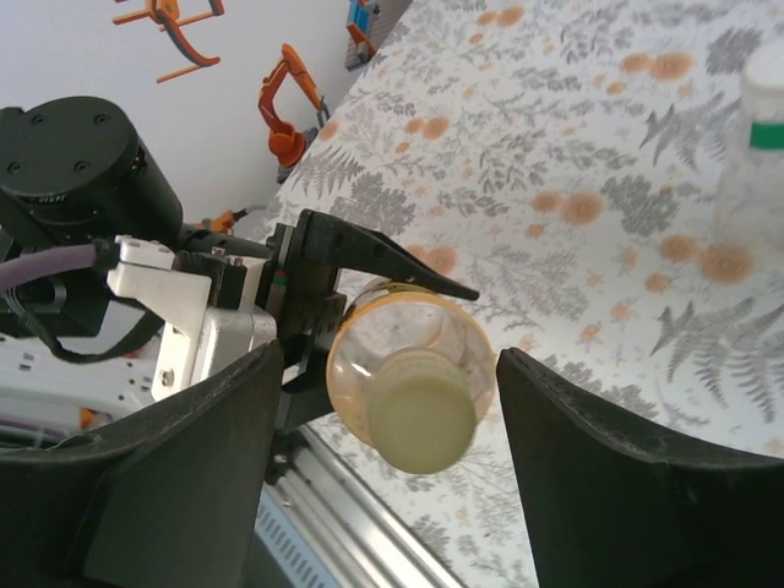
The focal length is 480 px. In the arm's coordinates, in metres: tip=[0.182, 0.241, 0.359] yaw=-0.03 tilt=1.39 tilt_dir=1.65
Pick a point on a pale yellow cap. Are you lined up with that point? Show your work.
Pale yellow cap: pixel (423, 423)
Going straight down, the gripper lands at: (391, 355)
Gap right in the picture ≈ 0.009 m
Gap up in the picture ≈ -0.022 m
Picture right, in the arm's axes = (cos(yaw), sin(yaw)) = (cos(-0.03), sin(-0.03)) = (1.000, -0.030)
Picture up, in the arm's axes = (-sin(yaw), cos(yaw)) = (0.030, 1.000)
Move = gap right × picture right + gap up × picture up = 0.009 × (1.000, -0.030) + (-0.022) × (0.030, 1.000) = (0.008, -0.022) m
Target = tip + move = (0.182, 0.241) + (0.008, -0.022) = (0.190, 0.219) m
Length of the move = √(0.008² + (-0.022)²) = 0.023 m
Lined up (within 0.02 m)? 0.023 ≥ 0.02, so no
